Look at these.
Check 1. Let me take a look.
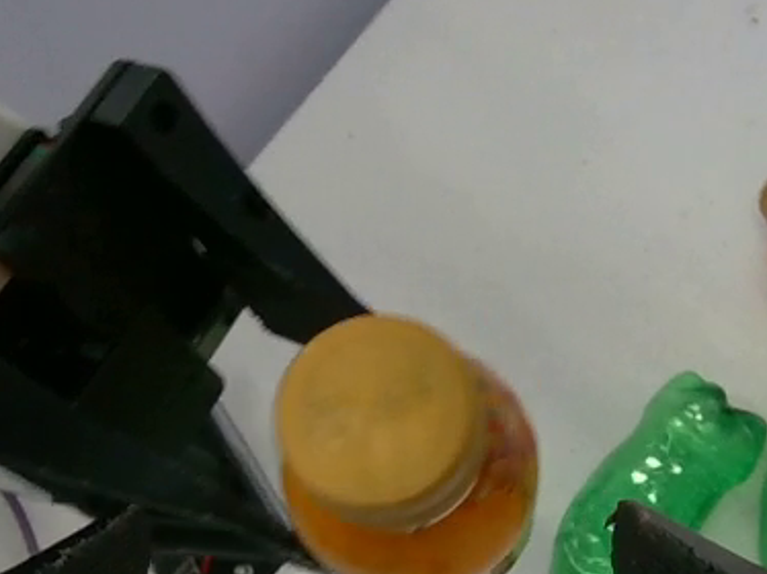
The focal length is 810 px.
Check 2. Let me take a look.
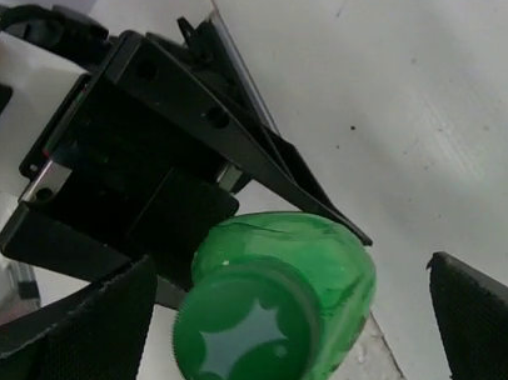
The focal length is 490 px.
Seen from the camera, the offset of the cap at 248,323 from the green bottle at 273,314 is 0.6 cm to the left, 0.2 cm down and 0.1 cm back.
